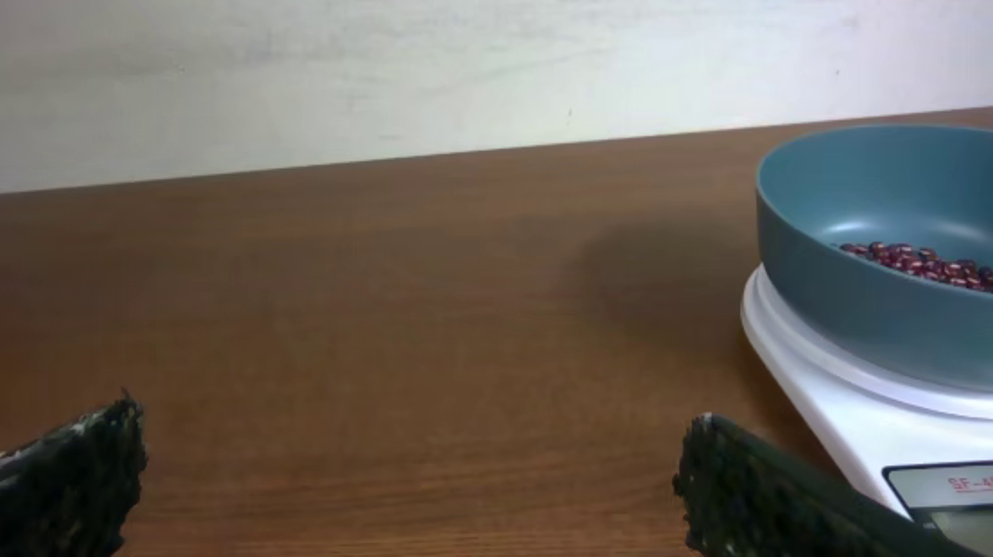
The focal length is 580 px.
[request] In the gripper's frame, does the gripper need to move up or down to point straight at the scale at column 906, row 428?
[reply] down
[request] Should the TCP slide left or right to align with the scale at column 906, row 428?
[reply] right
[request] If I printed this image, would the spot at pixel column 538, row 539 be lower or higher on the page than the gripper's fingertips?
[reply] lower
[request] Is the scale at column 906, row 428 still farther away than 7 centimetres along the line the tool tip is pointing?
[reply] yep
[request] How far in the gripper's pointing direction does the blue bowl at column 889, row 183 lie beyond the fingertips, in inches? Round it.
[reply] 10 inches
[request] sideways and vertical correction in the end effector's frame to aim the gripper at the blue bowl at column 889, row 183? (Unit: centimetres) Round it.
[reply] 27 centimetres to the right, 5 centimetres down
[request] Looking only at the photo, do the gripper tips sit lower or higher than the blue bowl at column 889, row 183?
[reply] lower
